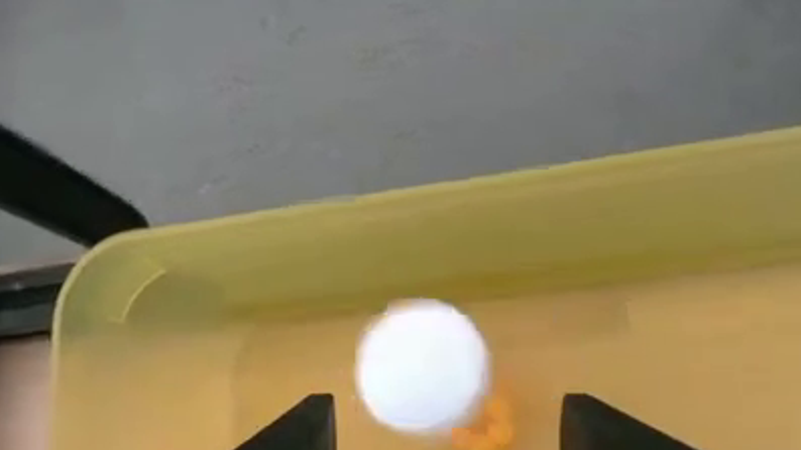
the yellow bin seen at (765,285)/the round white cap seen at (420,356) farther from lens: The yellow bin
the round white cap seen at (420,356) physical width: 2.6 cm
